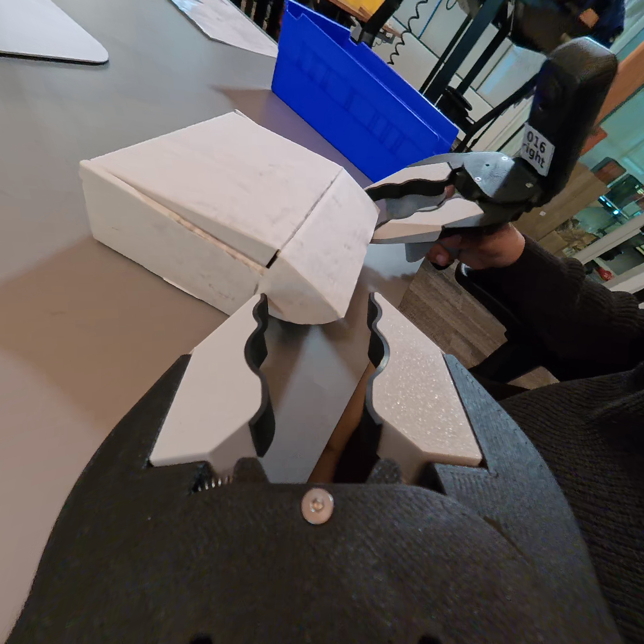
How far into the scene is the grey table at 69,331, counting from the camera? (in inches)
Answer: Roughly 5.4 in.
How far apart, point to point, are the point at 608,510 and the grey table at 69,331? (in inches)
Answer: Roughly 12.5 in.
Which one's further back, the point at 608,510 or the point at 638,592?
Answer: The point at 608,510.
Is the point at 487,33 less than 100 in from the camera? Reply YES or NO.
Answer: NO.
camera to the point at 212,181 distance pls
(in inches)
Answer: Roughly 6.1 in.
Which one's further back, the point at 239,316 or the point at 637,250?
Answer: The point at 637,250.
From the camera, how far is the point at 240,343? (in inches)
Answer: Roughly 3.8 in.
